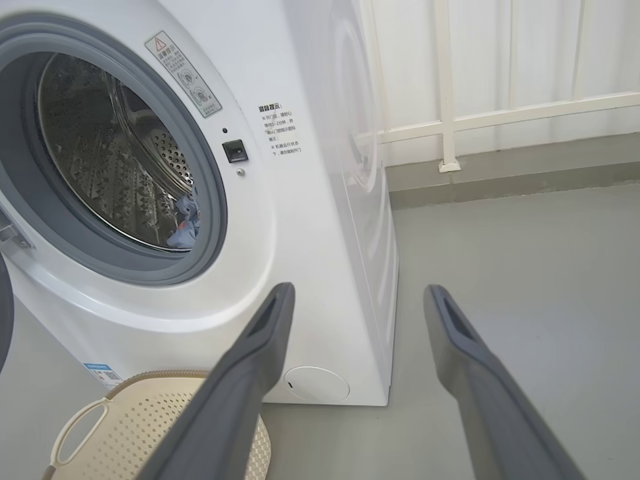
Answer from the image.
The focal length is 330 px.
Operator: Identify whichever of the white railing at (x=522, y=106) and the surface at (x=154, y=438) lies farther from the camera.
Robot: The white railing at (x=522, y=106)
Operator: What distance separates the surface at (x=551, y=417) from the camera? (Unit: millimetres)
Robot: 443 millimetres
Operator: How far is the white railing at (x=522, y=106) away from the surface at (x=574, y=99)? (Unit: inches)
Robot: 5.8 inches
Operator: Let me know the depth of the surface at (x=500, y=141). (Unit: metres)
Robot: 1.068 metres
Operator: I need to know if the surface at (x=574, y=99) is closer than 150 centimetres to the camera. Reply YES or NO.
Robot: YES
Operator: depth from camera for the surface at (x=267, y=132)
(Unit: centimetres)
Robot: 30.7 centimetres
